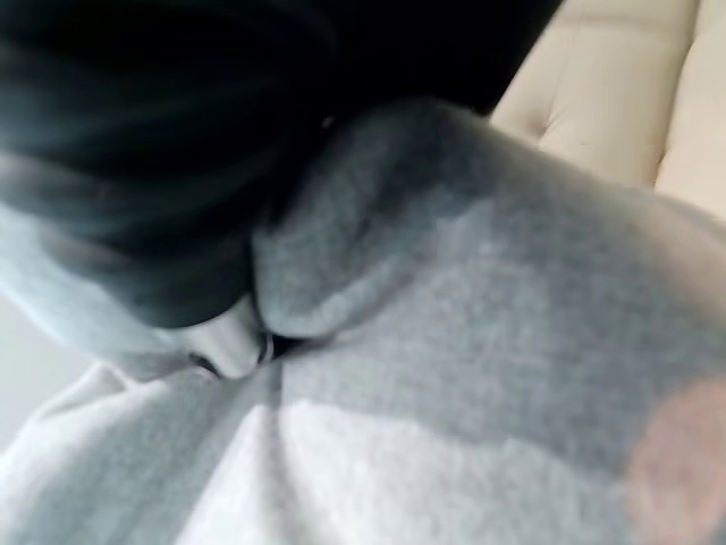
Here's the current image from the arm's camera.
Along the camera's viewing axis, pixel (495, 261) is 6.1 cm out.
The direct distance between pixel (313, 478) and pixel (477, 153) works out to 6.5 cm.
Looking through the camera, pixel (458, 341) is about 6.0 cm away.
The vector from pixel (131, 302) to pixel (495, 261) has a length of 6.5 cm.
The estimated distance from pixel (458, 341) to pixel (389, 227) is 2.4 cm.
The z-distance from the camera to pixel (163, 261) is 6.1 cm.
